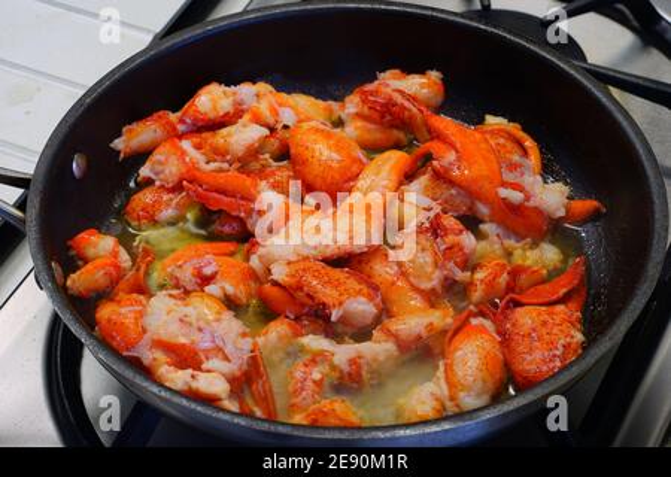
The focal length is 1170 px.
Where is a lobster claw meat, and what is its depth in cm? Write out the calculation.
Pixel: (543, 327)
Opposite edges: (515, 382), (580, 257)
Size in pixels = sqrt((580 - 515)^2 + (382 - 257)^2) = 141 px
Actual size: about 6.0 cm
Distance = focal length * actual size / size in pixels = 1170 * 6.0 / 141 = 49.8 cm
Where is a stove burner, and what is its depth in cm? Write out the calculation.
Pixel: (528, 30)
Opposite edges: (464, 12), (586, 57)
Size in pixels = sqrt((586 - 464)^2 + (57 - 12)^2) = 130 px
Actual size: about 7.2 cm
Distance = focal length * actual size / size in pixels = 1170 * 7.2 / 130 = 64.8 cm
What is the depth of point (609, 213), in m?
0.55
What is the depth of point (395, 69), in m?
0.61
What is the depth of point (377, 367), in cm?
49.2
